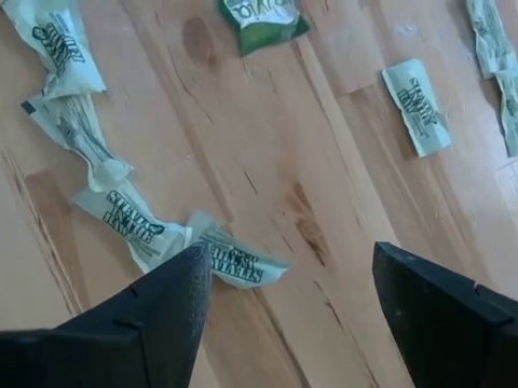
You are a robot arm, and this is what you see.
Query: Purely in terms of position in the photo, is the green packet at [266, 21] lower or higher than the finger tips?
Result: higher
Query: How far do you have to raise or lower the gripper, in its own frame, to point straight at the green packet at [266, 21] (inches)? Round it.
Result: up 3 inches
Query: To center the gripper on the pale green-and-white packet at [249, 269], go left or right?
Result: left
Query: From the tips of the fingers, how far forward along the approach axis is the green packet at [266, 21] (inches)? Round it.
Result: 5 inches
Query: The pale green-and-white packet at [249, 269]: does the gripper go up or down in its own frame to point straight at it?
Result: down
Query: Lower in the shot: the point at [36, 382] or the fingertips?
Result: the point at [36, 382]
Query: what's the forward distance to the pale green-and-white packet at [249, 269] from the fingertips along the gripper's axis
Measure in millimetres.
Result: 64 millimetres
